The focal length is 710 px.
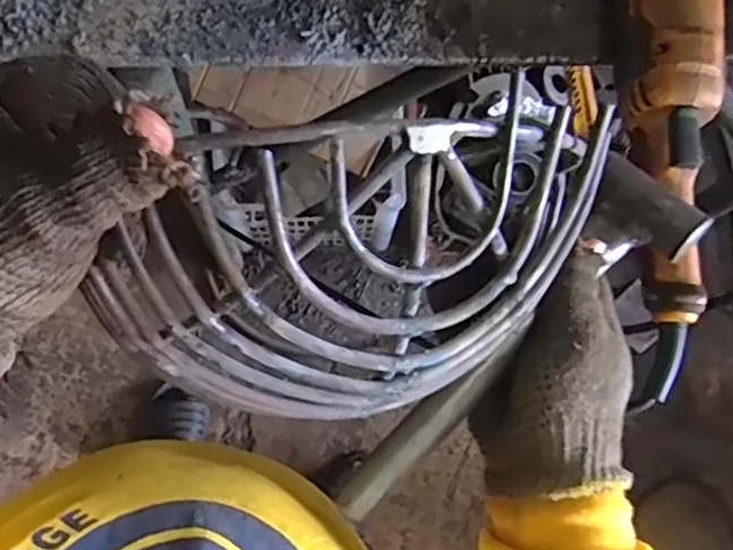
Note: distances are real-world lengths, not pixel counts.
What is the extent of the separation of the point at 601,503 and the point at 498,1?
345mm

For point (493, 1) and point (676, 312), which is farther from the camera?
point (493, 1)

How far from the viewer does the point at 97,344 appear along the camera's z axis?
1.303 m

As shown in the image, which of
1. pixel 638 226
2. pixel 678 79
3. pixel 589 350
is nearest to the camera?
pixel 589 350

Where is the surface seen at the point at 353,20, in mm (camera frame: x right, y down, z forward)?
(-9, -176, 488)

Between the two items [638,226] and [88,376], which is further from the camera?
[88,376]

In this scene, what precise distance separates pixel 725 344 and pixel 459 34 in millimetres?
1176

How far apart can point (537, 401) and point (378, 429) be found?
1023mm

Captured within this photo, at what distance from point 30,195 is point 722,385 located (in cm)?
135.9

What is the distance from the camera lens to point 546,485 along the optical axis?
342mm

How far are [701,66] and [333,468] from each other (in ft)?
3.318

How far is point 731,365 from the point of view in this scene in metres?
1.394

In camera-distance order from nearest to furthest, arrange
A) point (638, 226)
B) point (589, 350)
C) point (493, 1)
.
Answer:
point (589, 350), point (638, 226), point (493, 1)

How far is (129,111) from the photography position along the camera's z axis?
8.15 inches

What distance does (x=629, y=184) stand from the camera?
38.4 cm

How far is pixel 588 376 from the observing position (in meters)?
0.339

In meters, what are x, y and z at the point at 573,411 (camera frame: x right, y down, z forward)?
(0.097, 0.064, 0.338)

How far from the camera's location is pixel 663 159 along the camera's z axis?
442mm

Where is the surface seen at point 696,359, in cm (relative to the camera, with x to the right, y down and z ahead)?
(63.8, 16.4, 139.0)

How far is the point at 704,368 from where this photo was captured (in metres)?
1.366

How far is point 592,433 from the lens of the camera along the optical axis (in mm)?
340

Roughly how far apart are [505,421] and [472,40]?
0.271 metres
